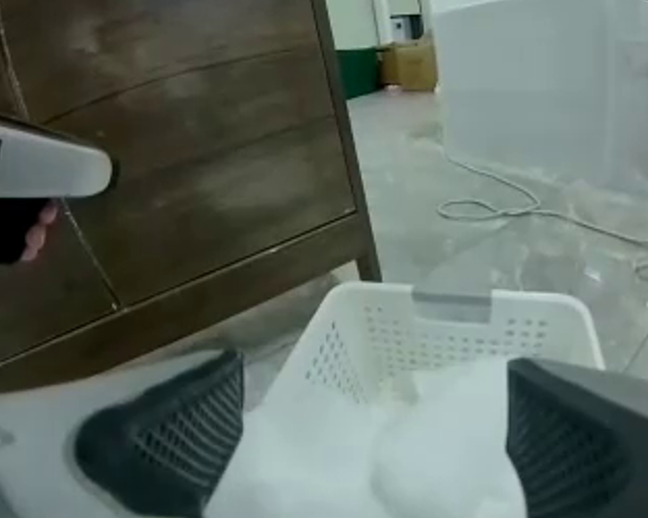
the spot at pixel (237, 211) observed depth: 41.2 centimeters
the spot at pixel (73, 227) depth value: 33.9 centimeters
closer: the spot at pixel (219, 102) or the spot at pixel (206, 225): The spot at pixel (219, 102)
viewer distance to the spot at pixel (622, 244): 51.3 centimeters
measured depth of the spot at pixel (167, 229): 38.7 centimeters
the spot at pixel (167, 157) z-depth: 34.8 centimeters
